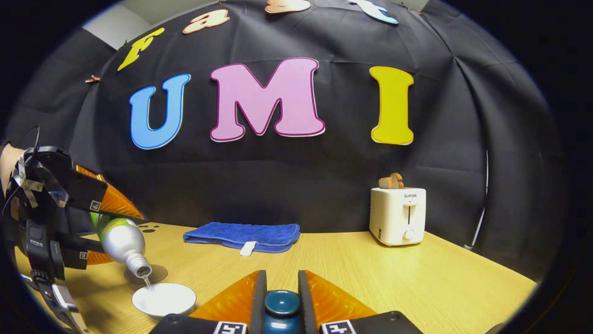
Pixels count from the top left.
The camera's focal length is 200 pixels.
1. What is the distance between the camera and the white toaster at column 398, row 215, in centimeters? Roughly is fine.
It's about 45 centimeters away.
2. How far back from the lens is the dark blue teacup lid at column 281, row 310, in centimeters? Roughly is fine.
Looks like 8 centimeters.
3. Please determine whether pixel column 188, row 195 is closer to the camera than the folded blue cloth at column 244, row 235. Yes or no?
No.
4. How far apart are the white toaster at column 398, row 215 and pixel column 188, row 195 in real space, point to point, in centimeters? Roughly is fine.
The distance is about 74 centimeters.
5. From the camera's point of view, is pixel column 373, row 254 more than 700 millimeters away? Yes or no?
No.
